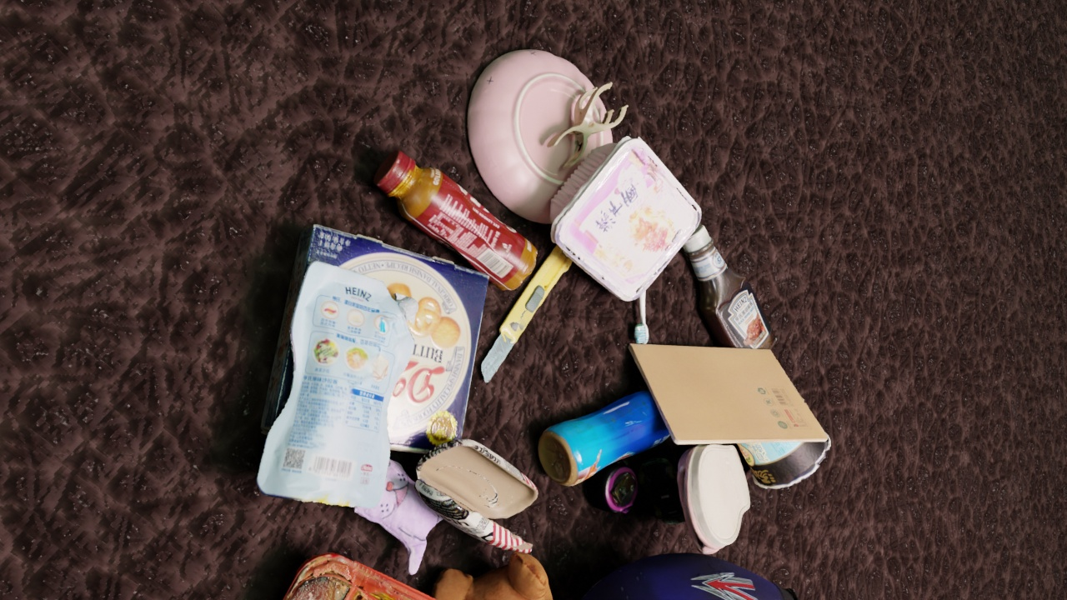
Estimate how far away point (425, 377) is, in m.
0.674
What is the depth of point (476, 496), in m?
0.684
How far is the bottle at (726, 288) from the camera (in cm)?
98.1
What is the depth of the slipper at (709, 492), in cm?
87.4
